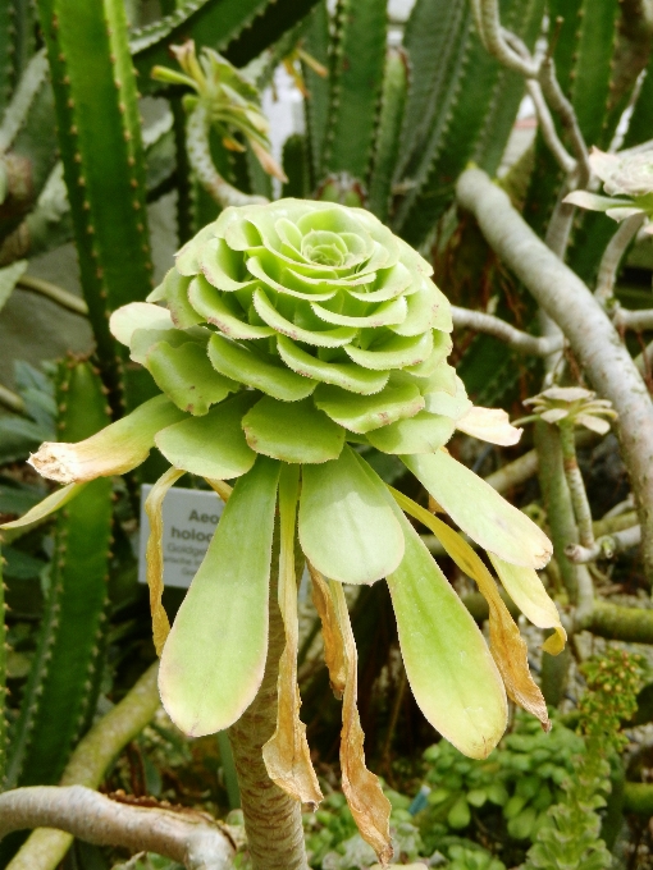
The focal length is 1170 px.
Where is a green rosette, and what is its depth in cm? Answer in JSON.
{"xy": [305, 333], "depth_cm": 53.5}
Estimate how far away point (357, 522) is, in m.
0.54
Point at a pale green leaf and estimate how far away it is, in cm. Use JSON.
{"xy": [225, 616], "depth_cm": 53.1}
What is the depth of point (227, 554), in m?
0.55
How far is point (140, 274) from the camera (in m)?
1.11
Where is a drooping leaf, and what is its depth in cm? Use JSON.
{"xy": [288, 719], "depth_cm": 52.2}
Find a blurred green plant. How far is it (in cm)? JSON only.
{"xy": [592, 767], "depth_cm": 83.1}
